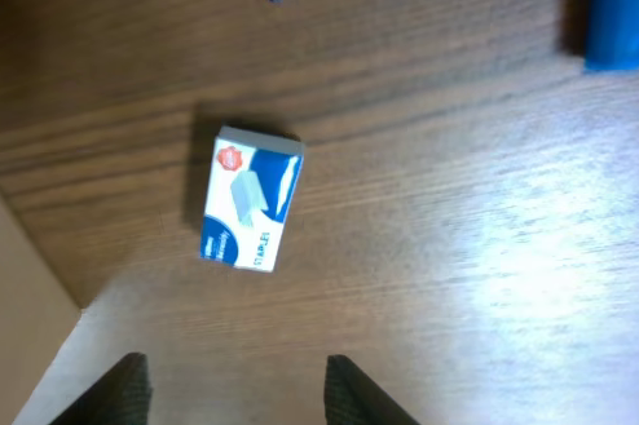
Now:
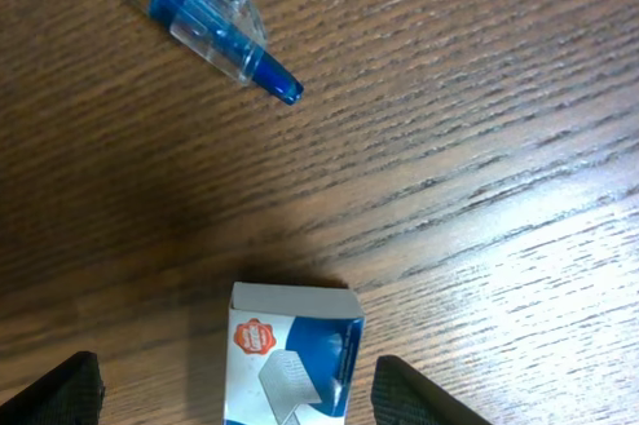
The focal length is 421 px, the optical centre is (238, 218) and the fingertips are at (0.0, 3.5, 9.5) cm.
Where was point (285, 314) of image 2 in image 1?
[251, 146]
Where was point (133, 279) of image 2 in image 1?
[157, 116]
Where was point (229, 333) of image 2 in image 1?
[214, 154]
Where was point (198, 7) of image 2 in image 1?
out of view
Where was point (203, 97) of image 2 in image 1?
out of view
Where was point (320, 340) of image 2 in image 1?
[272, 166]
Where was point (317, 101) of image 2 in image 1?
[293, 1]
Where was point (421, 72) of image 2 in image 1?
out of view
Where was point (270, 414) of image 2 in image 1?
[235, 213]
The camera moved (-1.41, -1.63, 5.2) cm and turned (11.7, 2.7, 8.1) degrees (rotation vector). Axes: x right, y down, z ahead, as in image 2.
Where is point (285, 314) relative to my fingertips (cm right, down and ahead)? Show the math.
In image 1: (251, 146)
Lens distortion: small
With the camera's turn undone = (251, 146) rotated by (-11.7, -2.7, -8.1) degrees = (227, 233)
Disparity in y = 233 - 314 = -81 px
Pixels from centre = 233 - 218 = 15 px
Depth = (focal length * move down - pixels from centre * move ahead) / disparity = (421 * (-1.63) - 15 * 5.2) / (-81) = (-686.23 - 78) / (-81) = -764.23 / (-81) = 9.4 cm
Right of the camera = (x - centre x) * depth / focal length = (285 - 238) * 9.4 / 421 = 1.0 cm
Down from the camera = (y - centre y) * depth / focal length = (314 - 218) * 9.4 / 421 = 2.1 cm
From the fingertips = (right, down, depth) - fingertips = (1.0, 2.1, 9.4) - (0.0, 3.5, 9.5) = (1.0, -1.4, -0.1) cm
Between the fingers? maybe
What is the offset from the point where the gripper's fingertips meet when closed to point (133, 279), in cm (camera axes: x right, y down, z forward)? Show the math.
In image 1: (157, 116)
Lens distortion: small
With the camera's turn undone = (157, 116) rotated by (-11.7, -2.7, -8.1) degrees = (131, 217)
Disparity in y = 217 - 279 = -62 px
Pixels from centre = 217 - 218 = -1 px
Depth = (focal length * move down - pixels from centre * move ahead) / disparity = (421 * (-1.63) - (-1) * 5.2) / (-62) = (-686.23 - (-5.2)) / (-62) = -681.03 / (-62) = 11.0 cm
Right of the camera = (x - centre x) * depth / focal length = (133 - 238) * 11.0 / 421 = -2.7 cm
Down from the camera = (y - centre y) * depth / focal length = (279 - 218) * 11.0 / 421 = 1.6 cm
From the fingertips = (right, down, depth) - fingertips = (-2.7, 1.6, 11.0) - (0.0, 3.5, 9.5) = (-2.7, -1.9, 1.5) cm
Between the fingers? no
